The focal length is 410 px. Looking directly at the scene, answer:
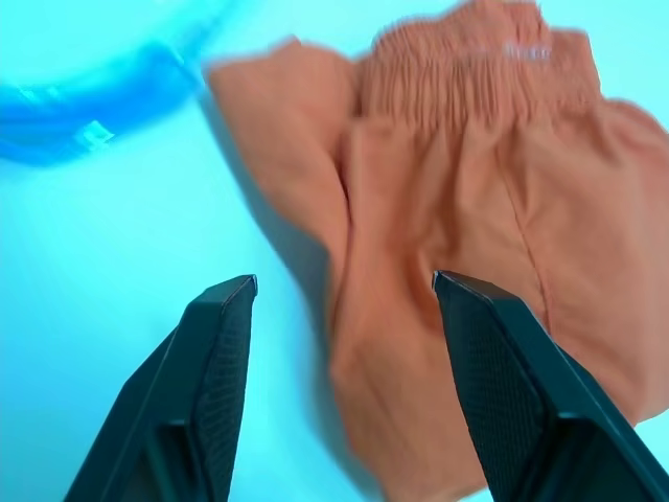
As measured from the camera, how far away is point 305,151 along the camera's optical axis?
0.538ft

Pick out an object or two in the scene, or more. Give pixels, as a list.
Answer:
- cloth (470, 199)

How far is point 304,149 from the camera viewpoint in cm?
16.4

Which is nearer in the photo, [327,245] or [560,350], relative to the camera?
[560,350]

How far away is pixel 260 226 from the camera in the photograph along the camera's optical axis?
0.171 m

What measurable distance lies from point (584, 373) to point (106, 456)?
7.0 cm

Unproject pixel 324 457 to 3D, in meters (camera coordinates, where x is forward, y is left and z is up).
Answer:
(0.141, 0.001, -0.071)

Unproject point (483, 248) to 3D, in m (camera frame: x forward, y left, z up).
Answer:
(0.153, -0.057, 0.001)

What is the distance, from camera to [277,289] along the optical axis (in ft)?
0.533

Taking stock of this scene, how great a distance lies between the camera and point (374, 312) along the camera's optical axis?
0.147 metres

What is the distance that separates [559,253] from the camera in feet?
0.503

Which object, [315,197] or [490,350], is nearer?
[490,350]

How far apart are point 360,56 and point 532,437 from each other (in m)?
0.187

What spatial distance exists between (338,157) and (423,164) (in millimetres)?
36

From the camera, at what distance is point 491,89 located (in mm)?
183

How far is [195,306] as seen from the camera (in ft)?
0.250

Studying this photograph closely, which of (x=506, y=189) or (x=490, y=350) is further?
(x=506, y=189)

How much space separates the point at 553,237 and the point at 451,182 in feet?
0.144
